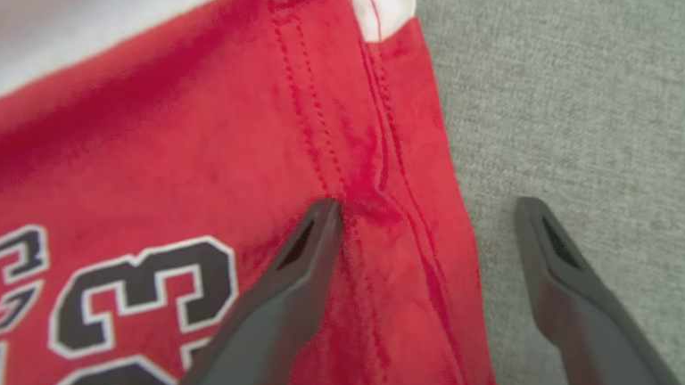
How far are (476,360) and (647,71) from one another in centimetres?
8.7

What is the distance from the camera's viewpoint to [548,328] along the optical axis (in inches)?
3.14

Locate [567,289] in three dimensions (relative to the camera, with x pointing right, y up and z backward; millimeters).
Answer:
(39, -17, -73)

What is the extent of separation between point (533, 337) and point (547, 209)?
2.8cm

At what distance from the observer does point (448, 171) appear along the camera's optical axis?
0.099 m

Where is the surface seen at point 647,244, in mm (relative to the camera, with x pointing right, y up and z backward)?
(71, -12, -93)

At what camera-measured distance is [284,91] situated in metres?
0.101

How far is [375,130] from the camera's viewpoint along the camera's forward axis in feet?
0.329

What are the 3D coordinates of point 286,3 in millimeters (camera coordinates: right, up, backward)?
(-13, 45, -105)

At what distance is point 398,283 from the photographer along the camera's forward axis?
9.0cm

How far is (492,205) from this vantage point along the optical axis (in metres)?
0.097

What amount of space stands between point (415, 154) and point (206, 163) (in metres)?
0.045

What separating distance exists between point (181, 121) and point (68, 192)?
0.026 m

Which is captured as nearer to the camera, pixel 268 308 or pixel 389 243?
pixel 268 308

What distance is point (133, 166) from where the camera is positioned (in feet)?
0.320

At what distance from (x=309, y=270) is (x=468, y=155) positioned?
46 millimetres

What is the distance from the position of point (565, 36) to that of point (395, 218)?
0.069 m

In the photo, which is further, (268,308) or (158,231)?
(158,231)

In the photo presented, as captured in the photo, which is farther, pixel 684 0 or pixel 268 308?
pixel 684 0

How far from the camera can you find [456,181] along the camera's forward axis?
9.8 centimetres

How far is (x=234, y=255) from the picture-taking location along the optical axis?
0.300 feet
